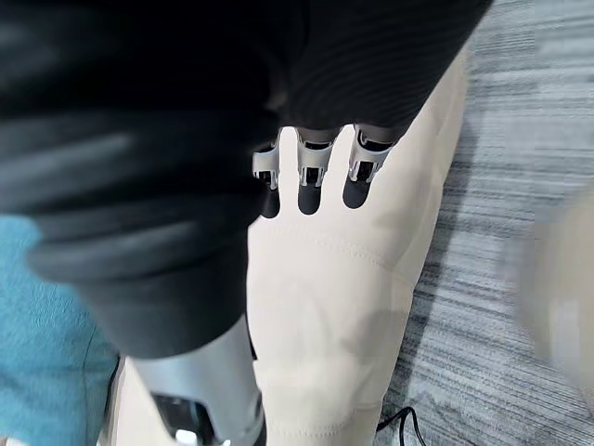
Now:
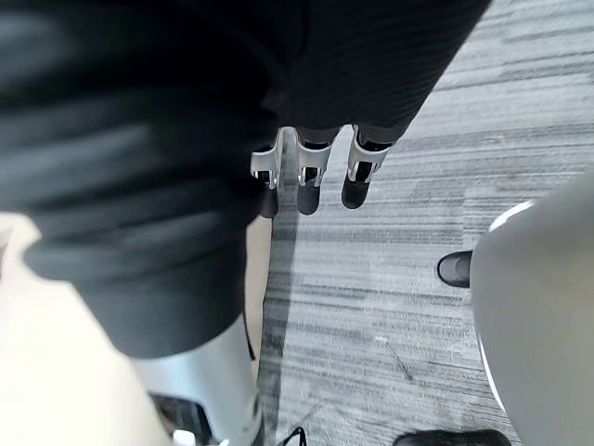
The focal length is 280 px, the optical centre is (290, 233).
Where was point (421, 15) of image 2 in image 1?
on the gripper
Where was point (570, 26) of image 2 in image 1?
out of view
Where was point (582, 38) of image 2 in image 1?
out of view
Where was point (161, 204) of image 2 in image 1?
on the gripper
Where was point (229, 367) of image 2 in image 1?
on the gripper
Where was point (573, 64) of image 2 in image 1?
out of view
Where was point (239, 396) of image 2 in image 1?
on the gripper
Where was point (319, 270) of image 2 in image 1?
[482, 268]
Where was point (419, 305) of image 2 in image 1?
out of view
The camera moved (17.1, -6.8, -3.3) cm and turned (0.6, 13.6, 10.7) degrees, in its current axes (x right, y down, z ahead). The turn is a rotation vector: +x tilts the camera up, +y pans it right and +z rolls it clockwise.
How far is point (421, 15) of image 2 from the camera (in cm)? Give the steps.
Same point in image 1: it moves with the camera, so can't triangulate
Depth by eye ≈ 5.3 cm
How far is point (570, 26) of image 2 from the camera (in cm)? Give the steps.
Same point in image 1: out of view, so can't triangulate
Depth by eye ≈ 52.7 cm
